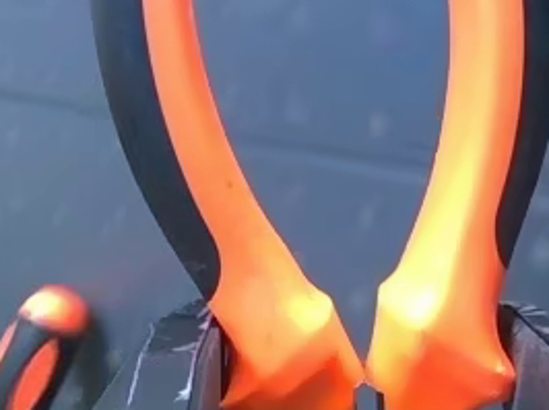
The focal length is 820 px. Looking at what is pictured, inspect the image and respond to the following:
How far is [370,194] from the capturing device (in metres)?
0.22

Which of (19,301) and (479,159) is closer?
(479,159)

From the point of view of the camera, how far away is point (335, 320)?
126 mm

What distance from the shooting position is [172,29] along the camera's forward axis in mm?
117

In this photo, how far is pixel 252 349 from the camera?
0.409 ft

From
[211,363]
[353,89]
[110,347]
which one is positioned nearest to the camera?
[211,363]

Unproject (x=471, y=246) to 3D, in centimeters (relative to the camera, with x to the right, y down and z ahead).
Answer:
(2.9, 0.6, 12.0)

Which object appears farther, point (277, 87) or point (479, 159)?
point (277, 87)

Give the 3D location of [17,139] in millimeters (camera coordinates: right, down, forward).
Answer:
(-92, -23, 297)

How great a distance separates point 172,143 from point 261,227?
1.9cm

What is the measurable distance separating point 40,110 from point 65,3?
0.127 ft

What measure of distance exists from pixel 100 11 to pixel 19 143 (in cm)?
19.1

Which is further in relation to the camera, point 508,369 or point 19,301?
point 19,301

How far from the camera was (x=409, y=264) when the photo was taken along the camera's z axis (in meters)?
0.12

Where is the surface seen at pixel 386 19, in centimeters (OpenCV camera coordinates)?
(2.8, -4.6, 20.8)

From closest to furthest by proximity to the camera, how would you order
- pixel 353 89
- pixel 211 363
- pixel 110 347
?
1. pixel 211 363
2. pixel 353 89
3. pixel 110 347

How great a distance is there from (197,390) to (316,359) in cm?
2.4

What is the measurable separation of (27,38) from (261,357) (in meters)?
0.20

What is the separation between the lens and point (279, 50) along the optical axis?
228 millimetres

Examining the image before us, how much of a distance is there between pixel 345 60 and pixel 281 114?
0.99 inches

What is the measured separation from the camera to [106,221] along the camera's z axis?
279mm

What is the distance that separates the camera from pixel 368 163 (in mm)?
218

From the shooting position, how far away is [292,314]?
0.12 m
